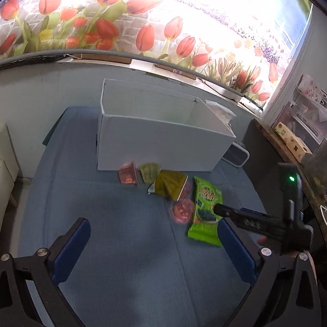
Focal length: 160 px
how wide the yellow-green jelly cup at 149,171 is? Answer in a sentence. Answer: The real width of the yellow-green jelly cup at 149,171 is roughly 3.8 centimetres.
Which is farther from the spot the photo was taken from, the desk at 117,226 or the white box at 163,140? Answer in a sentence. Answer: Depth comparison of the desk at 117,226 and the white box at 163,140: the farther is the white box.
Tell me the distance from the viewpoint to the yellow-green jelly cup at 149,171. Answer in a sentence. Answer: The yellow-green jelly cup at 149,171 appears at a camera distance of 28.9 centimetres.
